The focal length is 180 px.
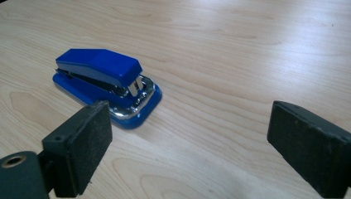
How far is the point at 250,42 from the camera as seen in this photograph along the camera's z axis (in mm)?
239

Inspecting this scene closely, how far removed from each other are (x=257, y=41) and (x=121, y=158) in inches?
8.60

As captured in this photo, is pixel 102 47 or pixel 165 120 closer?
pixel 165 120

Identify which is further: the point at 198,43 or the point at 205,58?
the point at 198,43

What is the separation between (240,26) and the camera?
26.5 cm

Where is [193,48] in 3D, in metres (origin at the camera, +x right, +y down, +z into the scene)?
(0.024, -0.068, 0.243)

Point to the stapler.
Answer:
(105,84)

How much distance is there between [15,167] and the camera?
2.11 inches

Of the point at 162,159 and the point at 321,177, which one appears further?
the point at 162,159

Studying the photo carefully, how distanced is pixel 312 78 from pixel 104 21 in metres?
0.319

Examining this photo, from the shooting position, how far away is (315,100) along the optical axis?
0.174 metres

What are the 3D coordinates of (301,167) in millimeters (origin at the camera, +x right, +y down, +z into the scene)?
(53, 28, 75)

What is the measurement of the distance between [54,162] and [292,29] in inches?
11.88

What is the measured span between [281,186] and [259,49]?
0.164 meters

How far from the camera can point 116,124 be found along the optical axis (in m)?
0.177

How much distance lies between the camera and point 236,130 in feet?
0.532

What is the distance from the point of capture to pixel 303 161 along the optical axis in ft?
0.240

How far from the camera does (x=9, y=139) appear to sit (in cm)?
17.9
